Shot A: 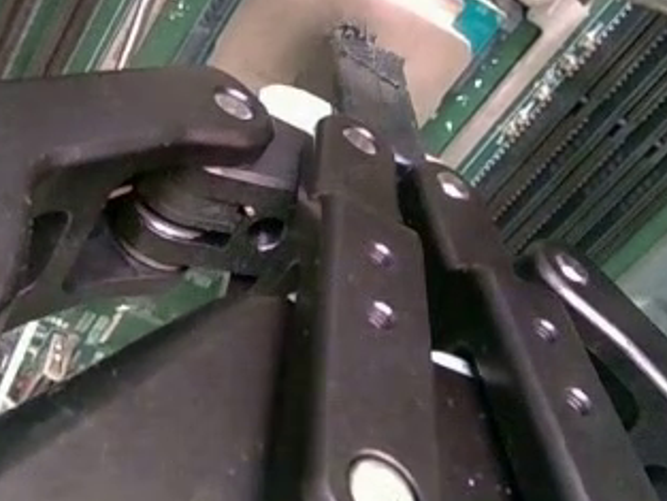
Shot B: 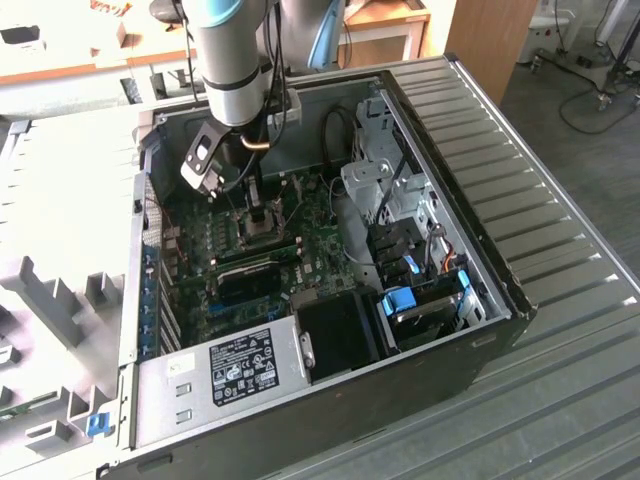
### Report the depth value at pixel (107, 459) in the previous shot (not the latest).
~6.4 centimetres

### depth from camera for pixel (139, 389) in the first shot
~7.1 centimetres

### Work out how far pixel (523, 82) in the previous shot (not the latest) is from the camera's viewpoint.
~16.9 centimetres

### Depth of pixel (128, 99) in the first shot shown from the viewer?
~10.2 centimetres

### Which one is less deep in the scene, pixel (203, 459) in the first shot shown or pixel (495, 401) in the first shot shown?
Pixel (203, 459) in the first shot shown

